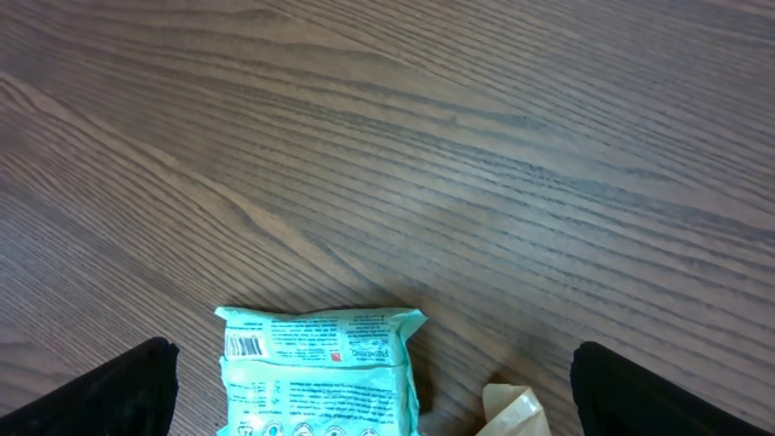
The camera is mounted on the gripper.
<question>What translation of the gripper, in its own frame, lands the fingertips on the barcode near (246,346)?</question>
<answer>0.080 m left, 0.092 m down and 0.102 m forward.</answer>
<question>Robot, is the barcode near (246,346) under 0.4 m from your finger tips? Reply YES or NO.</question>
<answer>YES.</answer>
